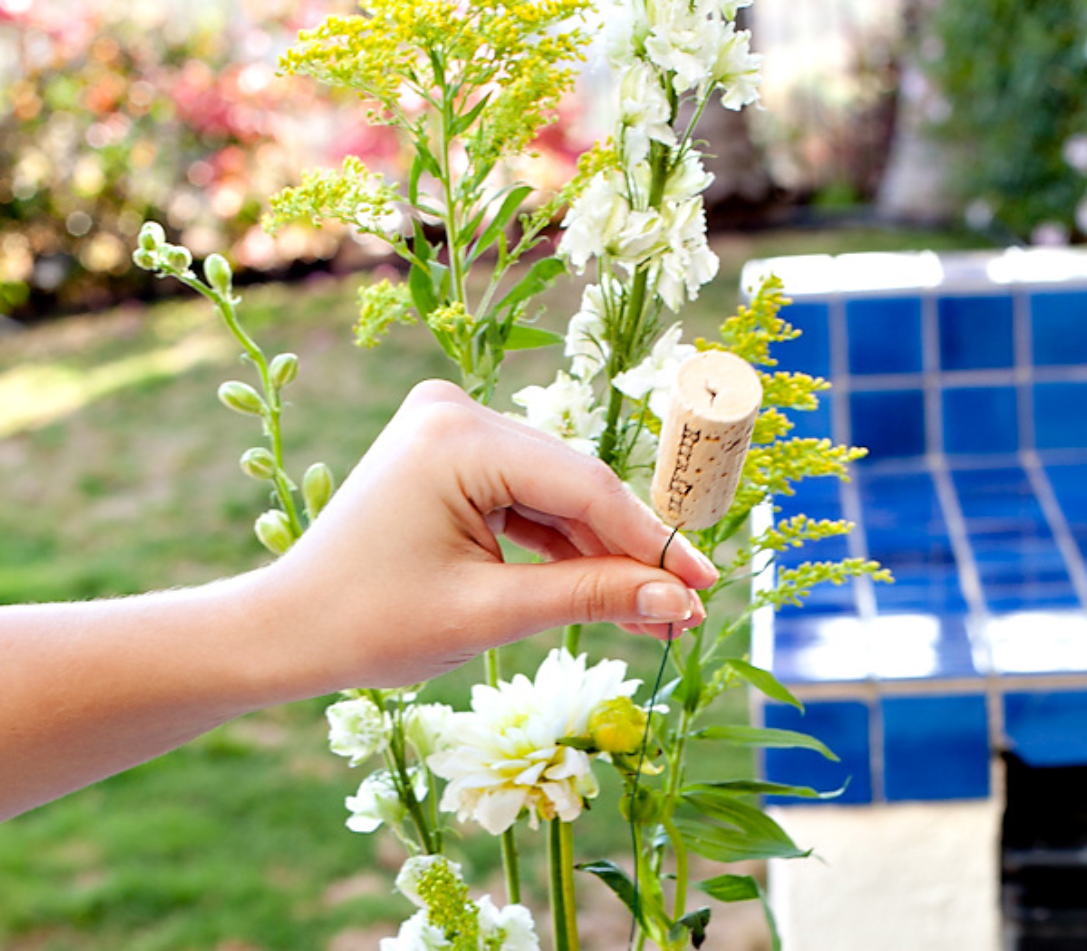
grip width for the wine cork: 0.023 meters
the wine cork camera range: 0.551 meters
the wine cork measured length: 0.047 meters
